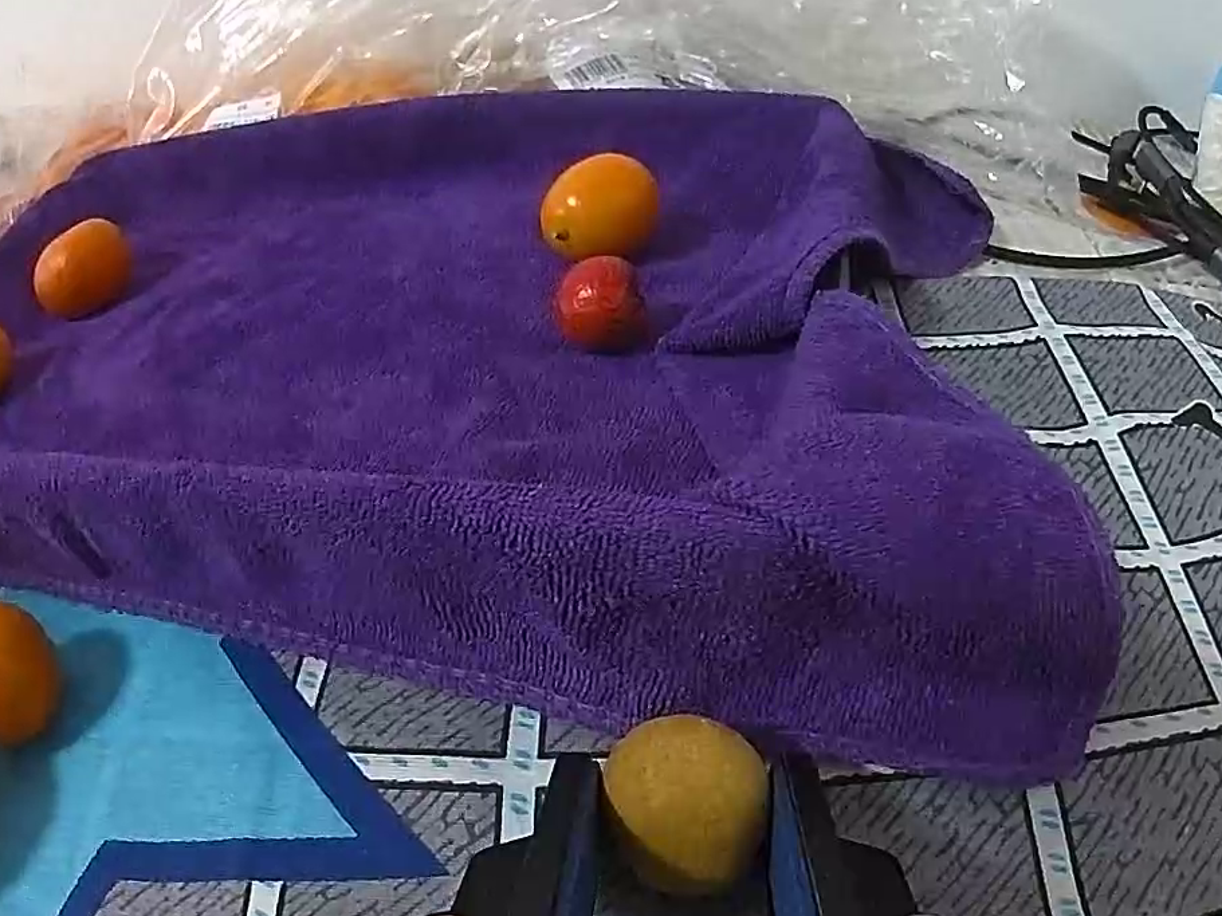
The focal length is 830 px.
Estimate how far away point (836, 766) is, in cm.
12.9
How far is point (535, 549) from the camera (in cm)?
11.8
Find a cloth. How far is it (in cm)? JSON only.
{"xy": [160, 731], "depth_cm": 13.5}
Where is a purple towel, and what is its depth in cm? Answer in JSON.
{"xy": [428, 490], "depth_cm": 12.1}
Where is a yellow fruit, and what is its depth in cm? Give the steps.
Position in the image: (686, 801)
Edges: (686, 715), (686, 896)
Apparent size = 896 − 715 = 181 px
Actual size ≈ 2.5 cm
Distance = focal length × actual size ÷ apparent size = 830 × 2.5 ÷ 181 = 11.5 cm
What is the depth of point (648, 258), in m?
0.23
